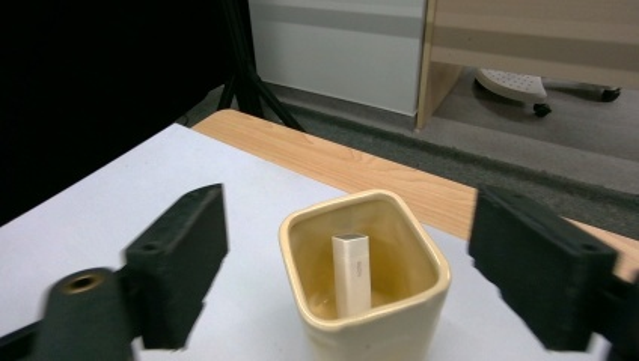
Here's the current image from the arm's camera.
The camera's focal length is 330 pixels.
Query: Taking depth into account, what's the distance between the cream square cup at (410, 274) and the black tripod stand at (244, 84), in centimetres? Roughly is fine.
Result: 138
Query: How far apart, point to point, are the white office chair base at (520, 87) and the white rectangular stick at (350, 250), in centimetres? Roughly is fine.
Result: 162
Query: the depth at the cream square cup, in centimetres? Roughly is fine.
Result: 22
